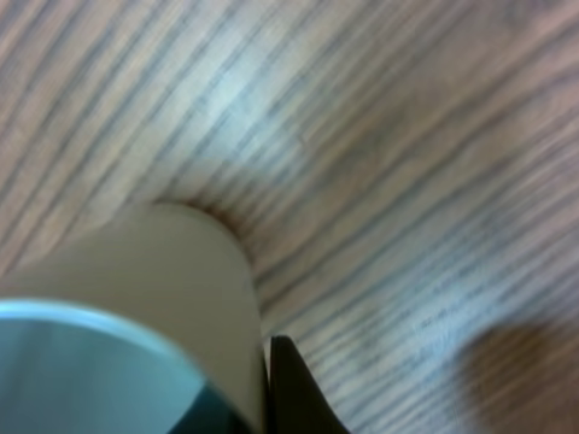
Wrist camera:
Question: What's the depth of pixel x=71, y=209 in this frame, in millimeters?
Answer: I'd estimate 140 millimeters.

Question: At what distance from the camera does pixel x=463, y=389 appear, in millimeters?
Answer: About 150 millimeters from the camera.

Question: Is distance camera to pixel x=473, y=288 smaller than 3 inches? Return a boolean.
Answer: false

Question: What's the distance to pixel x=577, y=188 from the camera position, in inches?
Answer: The depth is 5 inches.

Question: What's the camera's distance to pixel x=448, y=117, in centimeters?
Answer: Roughly 13 centimeters.

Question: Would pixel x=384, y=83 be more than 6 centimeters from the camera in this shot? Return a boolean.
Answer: true

